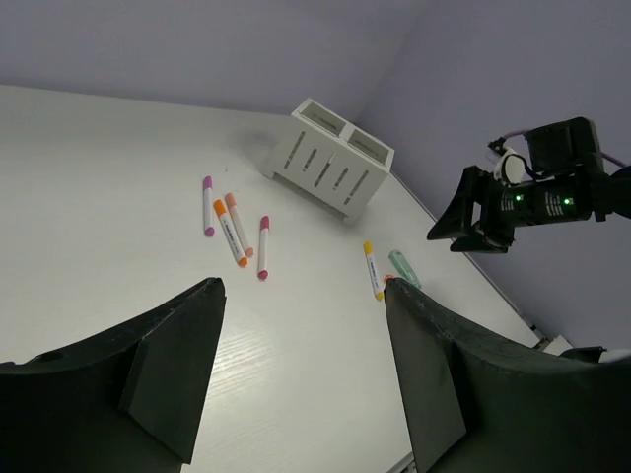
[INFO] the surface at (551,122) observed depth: 74.0 centimeters
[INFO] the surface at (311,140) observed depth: 63.8 centimeters
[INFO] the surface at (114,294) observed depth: 41.5 centimeters
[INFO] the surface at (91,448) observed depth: 6.6 centimeters
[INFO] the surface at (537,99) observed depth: 75.2 centimeters
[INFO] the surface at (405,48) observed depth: 94.5 centimeters
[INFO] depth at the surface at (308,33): 78.5 centimeters
